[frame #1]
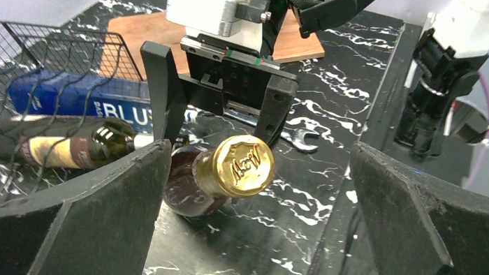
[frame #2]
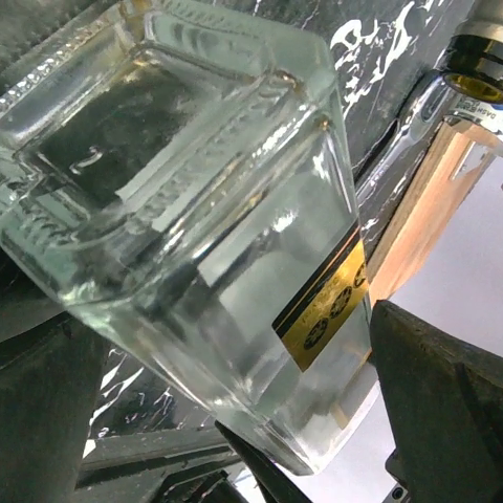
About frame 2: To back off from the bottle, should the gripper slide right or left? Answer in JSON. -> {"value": "right"}
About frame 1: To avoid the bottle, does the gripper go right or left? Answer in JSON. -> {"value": "right"}
